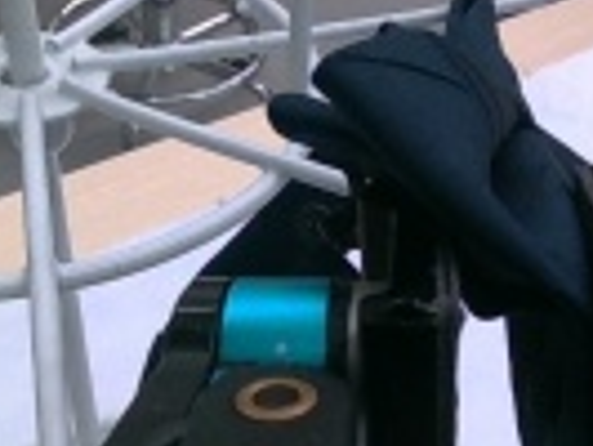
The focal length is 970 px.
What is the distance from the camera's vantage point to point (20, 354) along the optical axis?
381mm

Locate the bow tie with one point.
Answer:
[488, 167]

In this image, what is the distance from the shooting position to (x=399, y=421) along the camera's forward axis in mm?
84

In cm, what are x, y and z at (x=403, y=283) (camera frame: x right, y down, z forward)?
(1.0, 0.6, 9.0)

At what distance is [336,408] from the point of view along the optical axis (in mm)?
71

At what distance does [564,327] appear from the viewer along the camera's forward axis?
91 mm

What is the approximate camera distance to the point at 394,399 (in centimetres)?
8.3

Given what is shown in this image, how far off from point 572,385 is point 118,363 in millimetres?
304

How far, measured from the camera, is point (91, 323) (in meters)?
0.393

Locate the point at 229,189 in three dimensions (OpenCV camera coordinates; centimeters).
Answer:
(-3.1, -1.6, 47.3)

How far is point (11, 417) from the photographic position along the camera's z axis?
0.360 m

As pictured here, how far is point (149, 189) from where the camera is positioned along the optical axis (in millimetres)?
475
